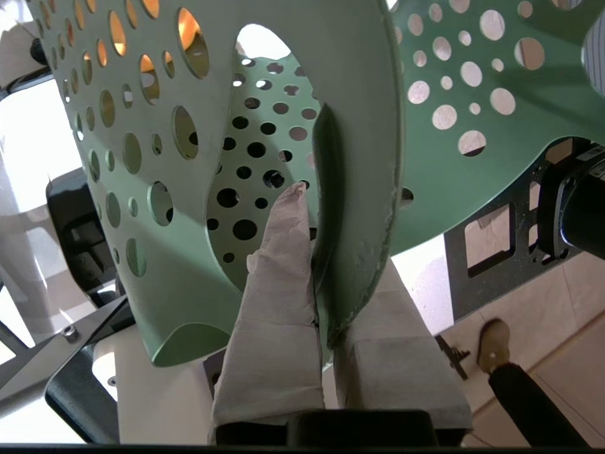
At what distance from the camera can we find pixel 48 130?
1.341 feet

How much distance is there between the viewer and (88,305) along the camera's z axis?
1.827 feet

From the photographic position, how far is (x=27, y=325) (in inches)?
20.90

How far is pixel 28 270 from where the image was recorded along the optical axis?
1.577ft

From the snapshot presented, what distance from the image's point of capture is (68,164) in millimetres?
436

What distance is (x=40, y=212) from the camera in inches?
17.59

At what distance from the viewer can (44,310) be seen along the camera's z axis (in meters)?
0.523

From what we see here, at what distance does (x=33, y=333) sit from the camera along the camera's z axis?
0.542m

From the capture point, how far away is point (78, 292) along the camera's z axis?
1.735 feet
